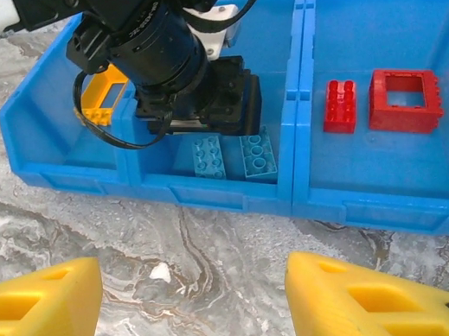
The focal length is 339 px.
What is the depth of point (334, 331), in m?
0.06
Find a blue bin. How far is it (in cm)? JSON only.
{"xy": [205, 194], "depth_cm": 31.2}
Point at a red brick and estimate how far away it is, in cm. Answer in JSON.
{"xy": [341, 105], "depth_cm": 37.1}
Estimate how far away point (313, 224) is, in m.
0.32
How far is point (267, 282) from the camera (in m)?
0.30
